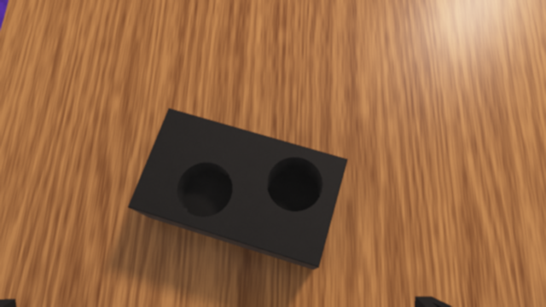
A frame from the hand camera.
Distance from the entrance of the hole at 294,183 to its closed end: 2.1 cm
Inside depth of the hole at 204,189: 1.4 cm
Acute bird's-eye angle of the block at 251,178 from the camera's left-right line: 17 deg
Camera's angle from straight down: 17 deg
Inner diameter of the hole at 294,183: 2.5 cm
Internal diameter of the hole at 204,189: 2.5 cm
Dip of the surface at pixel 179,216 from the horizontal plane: 0 deg
